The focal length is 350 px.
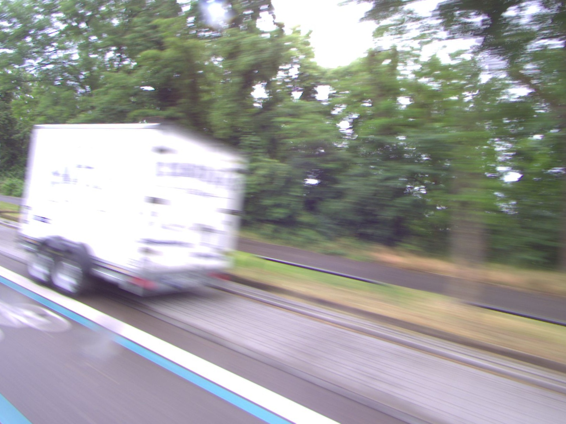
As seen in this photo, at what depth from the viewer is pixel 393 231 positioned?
41.0 feet

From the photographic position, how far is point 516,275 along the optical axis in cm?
982

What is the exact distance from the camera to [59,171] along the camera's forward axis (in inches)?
236

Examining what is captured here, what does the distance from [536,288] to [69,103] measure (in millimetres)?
22718

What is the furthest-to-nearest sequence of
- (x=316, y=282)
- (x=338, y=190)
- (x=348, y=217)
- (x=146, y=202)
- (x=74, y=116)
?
1. (x=74, y=116)
2. (x=338, y=190)
3. (x=348, y=217)
4. (x=316, y=282)
5. (x=146, y=202)

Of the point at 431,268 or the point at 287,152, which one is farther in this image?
the point at 287,152

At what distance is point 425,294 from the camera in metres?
7.17

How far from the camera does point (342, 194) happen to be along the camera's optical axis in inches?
571

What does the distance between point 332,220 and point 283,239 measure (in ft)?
6.93

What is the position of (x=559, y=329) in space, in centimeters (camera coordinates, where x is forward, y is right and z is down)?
(524, 441, 180)

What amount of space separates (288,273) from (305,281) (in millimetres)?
774

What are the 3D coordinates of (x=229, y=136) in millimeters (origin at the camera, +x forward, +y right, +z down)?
(18201, -2737, -3717)

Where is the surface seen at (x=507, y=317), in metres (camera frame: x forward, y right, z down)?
(5.65, 3.82, 1.72)

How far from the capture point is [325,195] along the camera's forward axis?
571 inches

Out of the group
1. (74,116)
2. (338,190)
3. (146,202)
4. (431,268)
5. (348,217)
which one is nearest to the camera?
(146,202)

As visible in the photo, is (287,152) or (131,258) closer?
(131,258)

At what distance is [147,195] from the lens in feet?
15.7

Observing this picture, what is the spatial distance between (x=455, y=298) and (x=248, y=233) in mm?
9499

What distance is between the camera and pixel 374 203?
12.3 metres

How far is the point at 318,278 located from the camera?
24.7ft

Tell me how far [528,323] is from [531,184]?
14951mm

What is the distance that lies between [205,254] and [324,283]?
2.64 m

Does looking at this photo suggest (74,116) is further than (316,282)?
Yes
